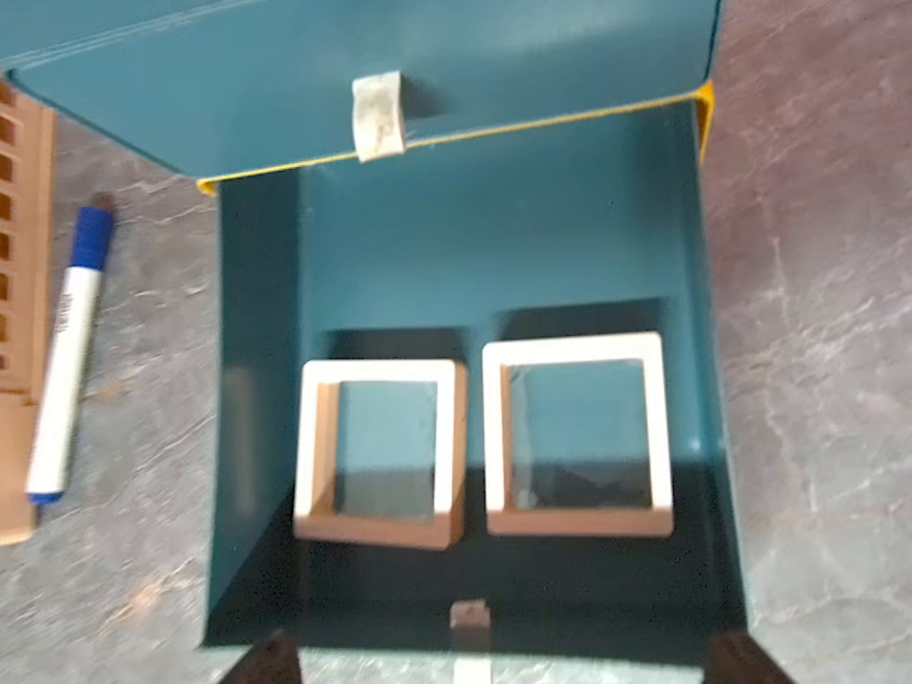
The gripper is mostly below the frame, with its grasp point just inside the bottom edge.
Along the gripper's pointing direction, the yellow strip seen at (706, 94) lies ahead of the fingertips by 137 millimetres.
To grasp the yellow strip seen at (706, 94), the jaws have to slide right.
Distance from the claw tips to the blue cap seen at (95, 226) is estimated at 330 millimetres.
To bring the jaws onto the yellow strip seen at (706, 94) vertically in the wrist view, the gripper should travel 64 millimetres up.
